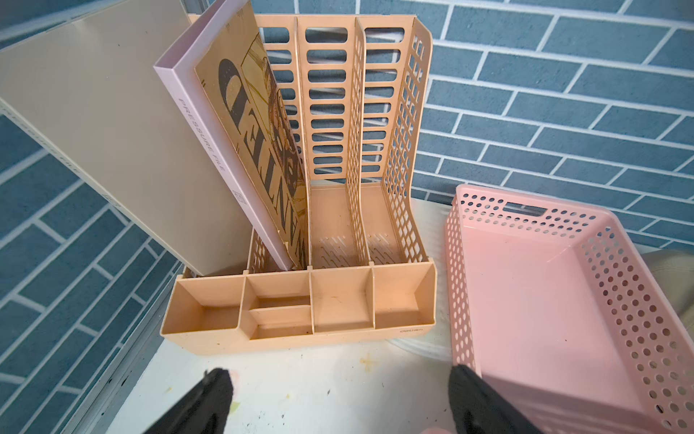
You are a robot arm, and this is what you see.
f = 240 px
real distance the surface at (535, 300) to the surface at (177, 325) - 52.0 centimetres.
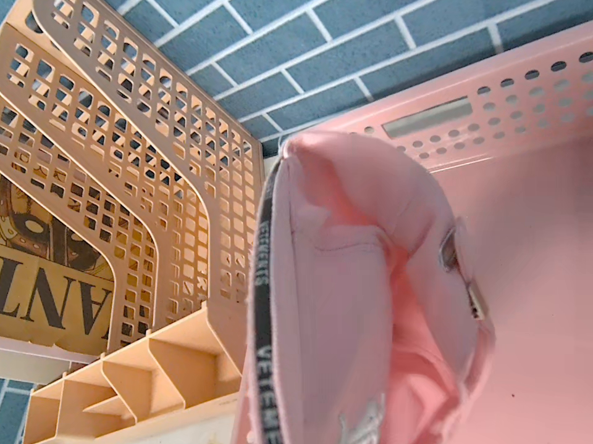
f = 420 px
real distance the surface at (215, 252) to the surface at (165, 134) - 12.5 centimetres.
